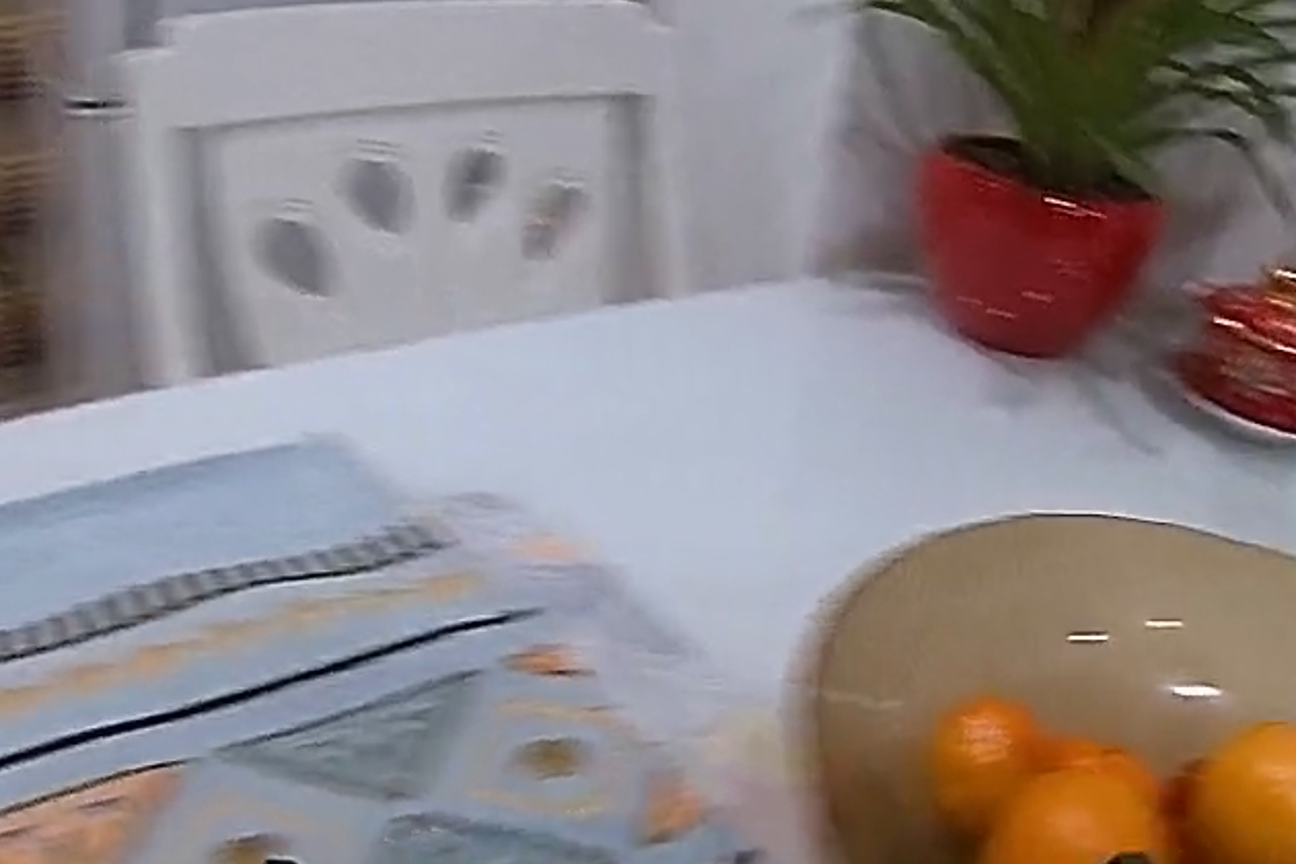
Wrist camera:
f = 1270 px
[request] In a top-bottom mirrored copy of this photo, which side shows the red plant pot near 1021,264, left or right?
[reply] right
[request] Moving the red plant pot near 1021,264 which way, right or left, would make it less off-centre in the picture?
[reply] left
